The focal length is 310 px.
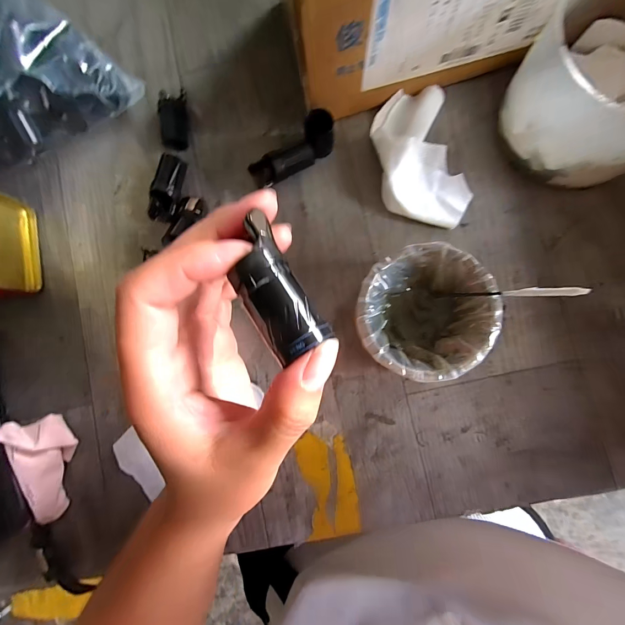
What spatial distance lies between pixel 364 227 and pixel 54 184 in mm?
278

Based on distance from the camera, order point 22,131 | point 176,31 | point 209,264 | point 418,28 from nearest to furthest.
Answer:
point 209,264
point 418,28
point 22,131
point 176,31

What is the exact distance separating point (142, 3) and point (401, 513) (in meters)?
0.489

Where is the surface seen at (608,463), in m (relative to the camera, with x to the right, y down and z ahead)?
(0.211, 0.107, 0.221)

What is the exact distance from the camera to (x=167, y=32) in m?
0.279

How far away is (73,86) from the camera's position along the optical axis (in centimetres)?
23.8

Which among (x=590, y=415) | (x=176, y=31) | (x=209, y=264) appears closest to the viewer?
(x=209, y=264)

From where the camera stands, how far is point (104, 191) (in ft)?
0.893

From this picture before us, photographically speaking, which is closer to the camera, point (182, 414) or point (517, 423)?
point (182, 414)

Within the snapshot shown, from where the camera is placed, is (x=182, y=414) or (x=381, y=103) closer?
(x=182, y=414)

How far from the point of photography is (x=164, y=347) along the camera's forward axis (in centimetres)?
11.2

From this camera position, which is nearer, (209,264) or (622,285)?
(209,264)

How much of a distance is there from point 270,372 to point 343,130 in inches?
8.23

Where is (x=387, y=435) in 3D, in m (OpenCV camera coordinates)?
(0.058, 0.094, 0.238)

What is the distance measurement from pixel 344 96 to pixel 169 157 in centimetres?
14.5

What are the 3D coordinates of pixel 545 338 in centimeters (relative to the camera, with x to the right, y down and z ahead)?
(17.4, 1.9, 23.2)

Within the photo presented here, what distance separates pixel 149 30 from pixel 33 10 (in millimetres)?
84

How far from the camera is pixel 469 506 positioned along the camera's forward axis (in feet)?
0.750

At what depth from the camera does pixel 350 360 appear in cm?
24.4

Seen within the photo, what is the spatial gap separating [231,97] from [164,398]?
269 mm

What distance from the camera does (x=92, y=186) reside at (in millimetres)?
274

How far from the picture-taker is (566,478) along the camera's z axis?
22.2 cm

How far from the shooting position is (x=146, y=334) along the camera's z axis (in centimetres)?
10.8
